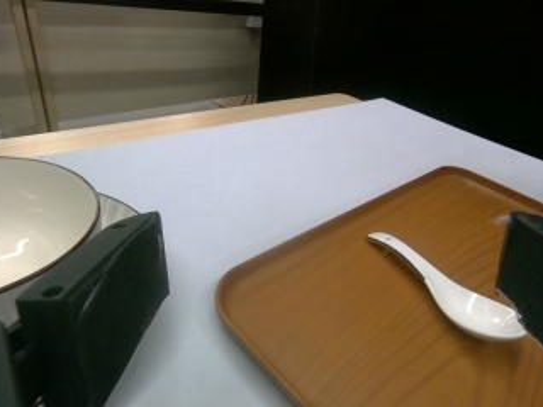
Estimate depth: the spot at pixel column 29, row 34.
Around 117.0 centimetres.
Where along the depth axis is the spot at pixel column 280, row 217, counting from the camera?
Around 32.9 centimetres.
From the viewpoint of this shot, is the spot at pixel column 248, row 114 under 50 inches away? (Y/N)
Y.
